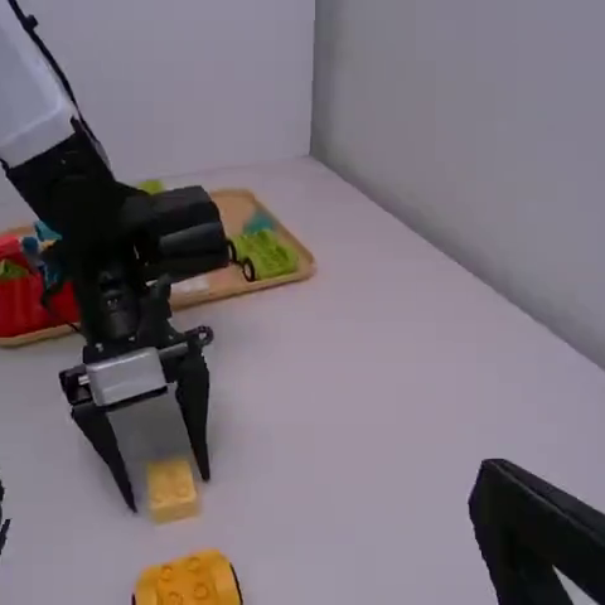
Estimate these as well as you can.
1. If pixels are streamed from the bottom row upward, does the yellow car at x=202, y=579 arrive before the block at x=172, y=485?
yes
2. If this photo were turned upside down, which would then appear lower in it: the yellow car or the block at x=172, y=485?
the block
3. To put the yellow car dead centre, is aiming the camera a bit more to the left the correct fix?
yes
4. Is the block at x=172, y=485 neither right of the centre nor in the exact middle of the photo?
yes
